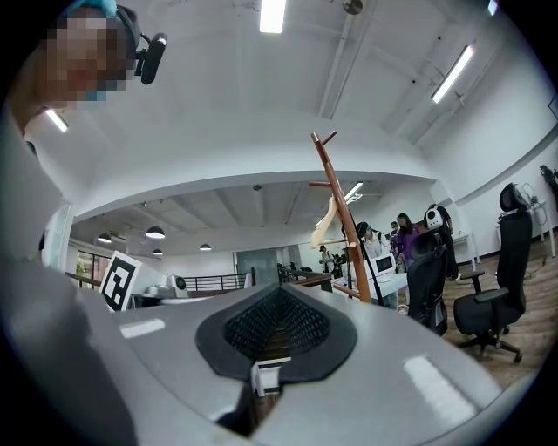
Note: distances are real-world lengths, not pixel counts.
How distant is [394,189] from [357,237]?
16.001ft

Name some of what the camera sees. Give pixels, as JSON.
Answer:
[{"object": "hanger", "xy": [324, 225]}]

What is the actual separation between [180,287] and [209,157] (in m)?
1.72

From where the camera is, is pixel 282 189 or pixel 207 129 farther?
pixel 282 189

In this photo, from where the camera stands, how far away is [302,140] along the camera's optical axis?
1689 millimetres

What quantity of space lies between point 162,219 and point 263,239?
14.746ft

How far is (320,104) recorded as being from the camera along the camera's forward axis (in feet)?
5.87

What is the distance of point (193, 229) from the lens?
5672 mm

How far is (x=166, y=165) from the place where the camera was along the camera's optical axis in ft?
4.34

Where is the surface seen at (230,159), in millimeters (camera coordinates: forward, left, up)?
(1432, 601, 727)

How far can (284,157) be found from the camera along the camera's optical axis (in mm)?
1523

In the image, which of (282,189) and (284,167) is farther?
(282,189)

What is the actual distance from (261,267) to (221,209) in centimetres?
322.6

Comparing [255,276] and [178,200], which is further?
[255,276]

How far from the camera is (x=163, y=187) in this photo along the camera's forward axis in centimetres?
122.9

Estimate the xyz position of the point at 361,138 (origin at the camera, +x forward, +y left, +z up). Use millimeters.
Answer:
(1911, -1432, 1461)

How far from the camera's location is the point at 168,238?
17.879 ft

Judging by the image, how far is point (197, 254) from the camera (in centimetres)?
552.8
